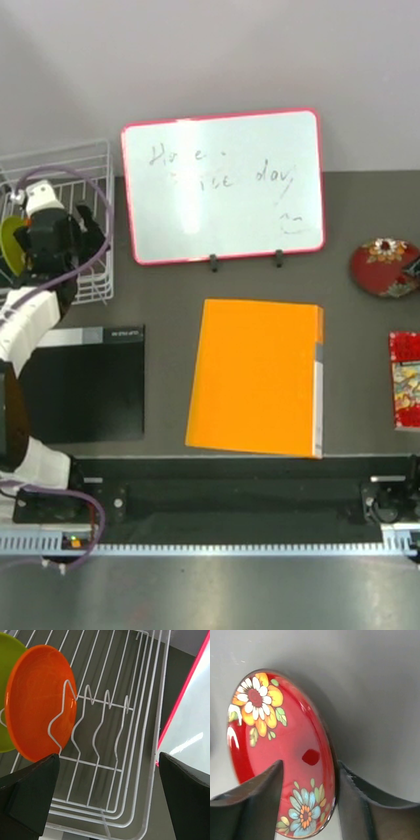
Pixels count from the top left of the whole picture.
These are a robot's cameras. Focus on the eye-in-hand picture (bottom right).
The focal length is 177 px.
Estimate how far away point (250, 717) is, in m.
0.188
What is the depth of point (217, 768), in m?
0.271
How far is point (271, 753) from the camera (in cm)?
17.9
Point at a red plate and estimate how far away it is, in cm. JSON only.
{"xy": [286, 743], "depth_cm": 16.2}
